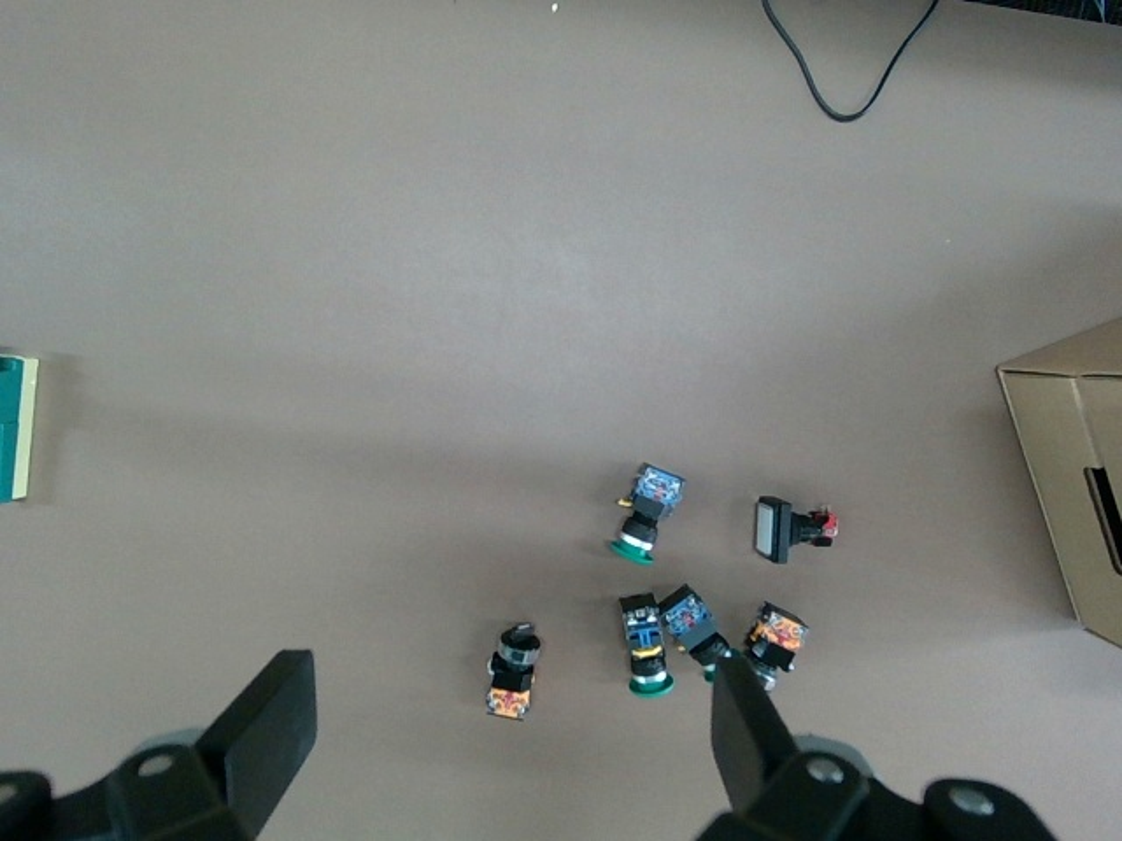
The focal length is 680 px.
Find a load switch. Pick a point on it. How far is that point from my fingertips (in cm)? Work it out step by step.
Where the fingertips would meet: pixel (520, 670), depth ≈ 16.4 cm
Load switch: pixel (16, 430), depth ≈ 55.4 cm
Ahead = object depth - fingertip depth = 55.4 - 16.4 = 39.0 cm
Right of the fingertips ≈ -44.2 cm
Down from the fingertips ≈ -5.4 cm
Distance = √(ahead² + right² + down²) = √(39.0² + (-44.2)² + (-5.4)²) = 59.2 cm
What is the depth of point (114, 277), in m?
0.559
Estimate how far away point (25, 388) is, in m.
0.556
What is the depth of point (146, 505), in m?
0.579
